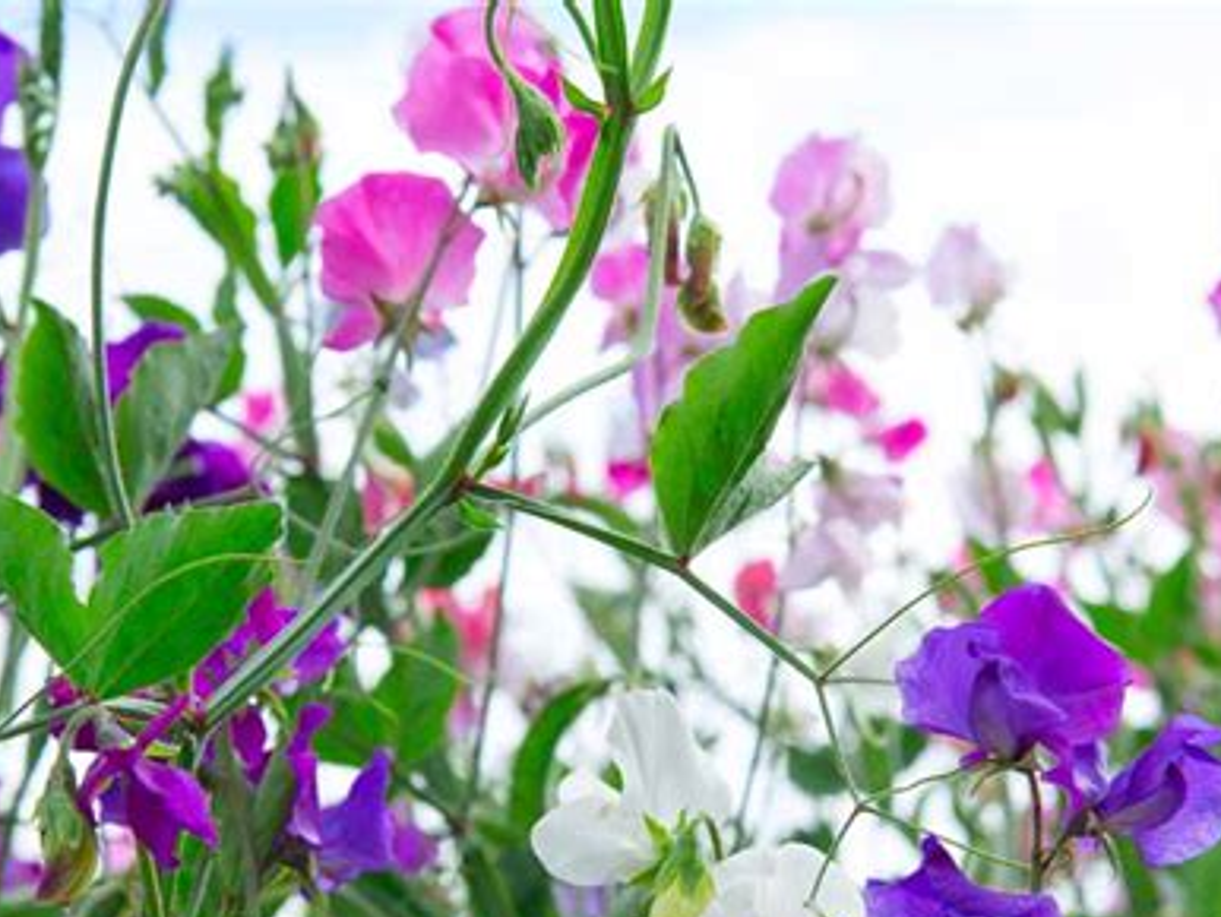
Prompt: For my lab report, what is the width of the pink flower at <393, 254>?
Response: Approx. 0.036 metres.

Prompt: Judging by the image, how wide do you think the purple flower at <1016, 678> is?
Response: Approx. 0.039 metres.

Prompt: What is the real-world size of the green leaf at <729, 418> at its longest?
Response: Approx. 0.052 metres.

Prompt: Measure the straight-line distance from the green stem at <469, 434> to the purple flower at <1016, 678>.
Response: Approx. 0.106 metres.

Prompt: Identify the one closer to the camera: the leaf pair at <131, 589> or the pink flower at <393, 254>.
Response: The leaf pair.

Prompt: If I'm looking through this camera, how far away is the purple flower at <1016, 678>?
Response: Approx. 0.679 metres.

